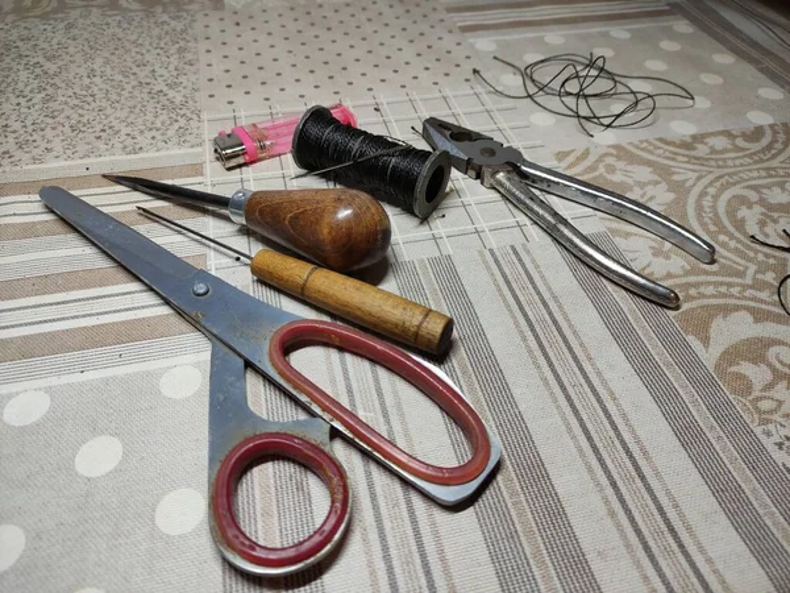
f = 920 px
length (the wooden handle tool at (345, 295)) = 15.0 cm
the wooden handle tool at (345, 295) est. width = 1.7 cm
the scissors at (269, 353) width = 9.8 cm
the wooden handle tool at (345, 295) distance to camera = 40.6 cm
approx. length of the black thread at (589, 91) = 14.2 cm
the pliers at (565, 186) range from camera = 48.2 cm
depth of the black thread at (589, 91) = 58.4 cm
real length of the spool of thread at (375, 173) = 8.5 cm
